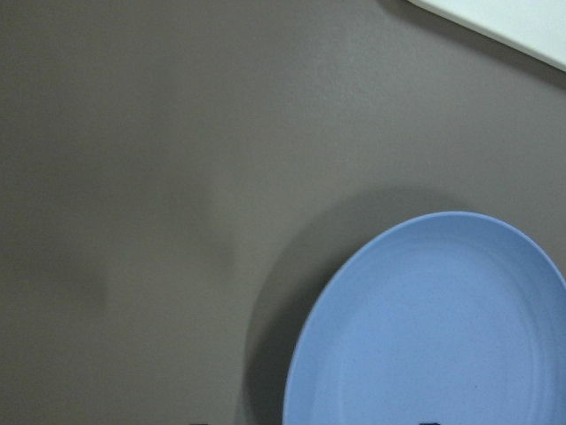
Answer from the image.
Camera distance of pixel (450,44)?
Answer: 0.271 m
What distance separates pixel (69,353) from pixel (485,372)?
Answer: 0.250 m
Distance between pixel (23,164) and pixel (323,18) please
Answer: 0.178 m
How far apart, point to point, are pixel (450,44) and pixel (409,21)?
Answer: 0.033 m
What distance is pixel (23,164) from the camera at?
Answer: 0.191 m
